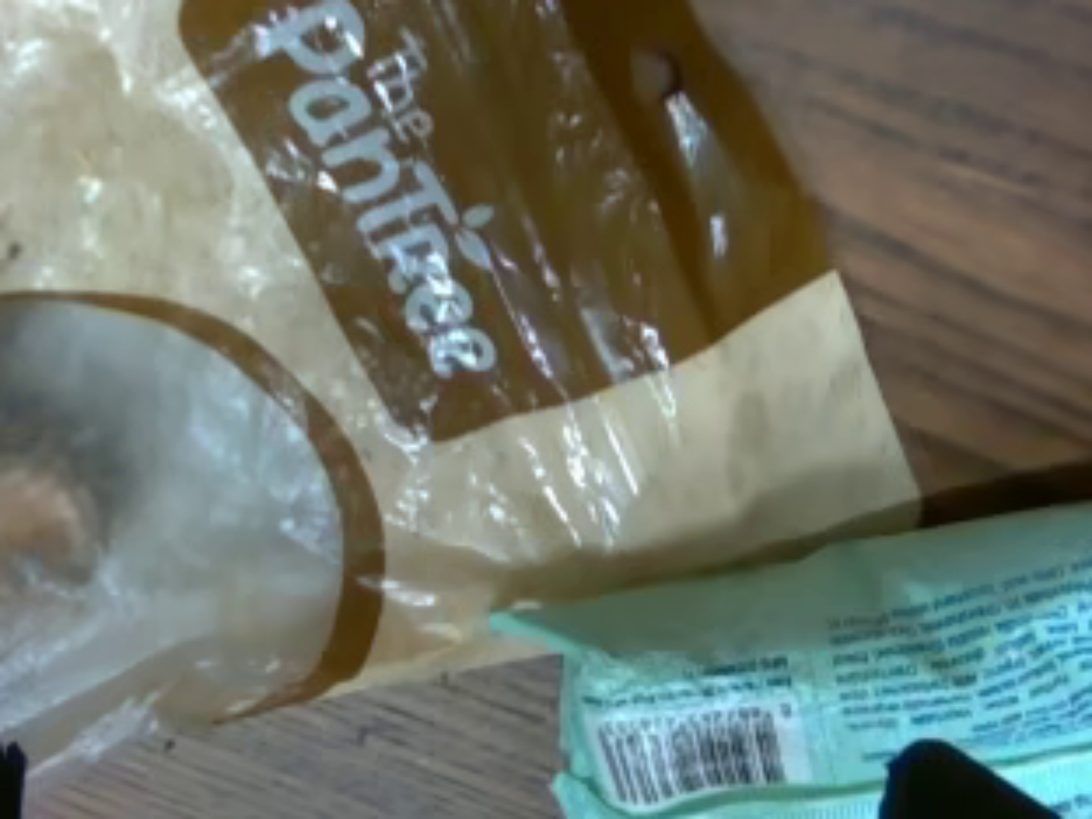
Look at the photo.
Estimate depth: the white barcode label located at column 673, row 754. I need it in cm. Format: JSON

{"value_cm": 16}

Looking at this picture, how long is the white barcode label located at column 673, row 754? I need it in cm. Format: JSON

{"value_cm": 3}

